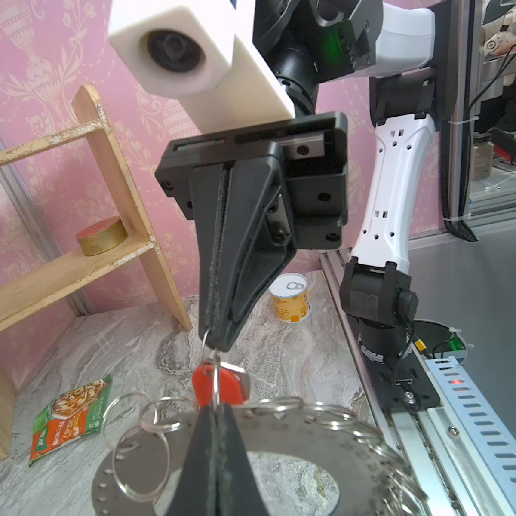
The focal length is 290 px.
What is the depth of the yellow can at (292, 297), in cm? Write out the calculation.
Actual span ≈ 7.2 cm
Endpoints: (271, 300), (308, 295)
Span in pixels = √((308 - 271)² + (300 - 295)²) = 37 px
Depth = focal length × actual span / span in pixels = 290 × 7.2 / 37 = 56.4 cm
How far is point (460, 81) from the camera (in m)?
0.522
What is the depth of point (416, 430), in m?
0.353
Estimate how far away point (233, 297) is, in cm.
12.7
